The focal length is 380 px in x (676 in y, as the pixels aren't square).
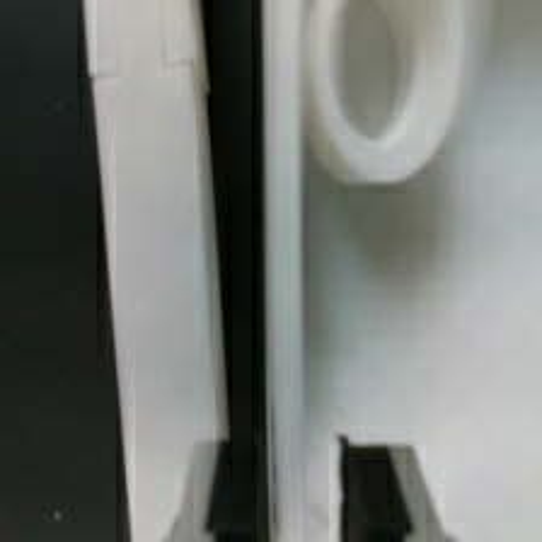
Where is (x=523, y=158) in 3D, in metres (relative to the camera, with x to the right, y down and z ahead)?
(0.075, -0.018, 0.115)

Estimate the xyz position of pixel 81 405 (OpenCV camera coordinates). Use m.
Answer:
(-0.056, 0.022, 0.110)

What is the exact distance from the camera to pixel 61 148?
10.5 centimetres

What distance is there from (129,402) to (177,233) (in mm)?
24

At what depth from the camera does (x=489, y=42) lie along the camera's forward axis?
112 millimetres

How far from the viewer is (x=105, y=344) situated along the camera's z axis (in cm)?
11.0

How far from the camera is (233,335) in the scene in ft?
0.37

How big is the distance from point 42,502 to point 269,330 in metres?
0.07

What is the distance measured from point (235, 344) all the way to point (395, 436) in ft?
0.17

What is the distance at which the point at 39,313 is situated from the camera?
10.8cm

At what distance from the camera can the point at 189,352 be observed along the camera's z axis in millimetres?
84

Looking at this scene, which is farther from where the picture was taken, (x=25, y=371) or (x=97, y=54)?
(x=25, y=371)

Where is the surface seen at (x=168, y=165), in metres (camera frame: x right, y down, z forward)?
(-0.023, -0.012, 0.082)

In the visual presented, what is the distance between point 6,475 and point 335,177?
107 mm

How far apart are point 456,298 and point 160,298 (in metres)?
0.09

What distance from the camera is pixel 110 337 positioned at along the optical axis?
0.11 meters

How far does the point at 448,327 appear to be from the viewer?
0.12 meters

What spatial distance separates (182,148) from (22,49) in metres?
0.06

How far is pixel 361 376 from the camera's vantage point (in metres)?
0.12

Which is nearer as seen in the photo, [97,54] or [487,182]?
[97,54]
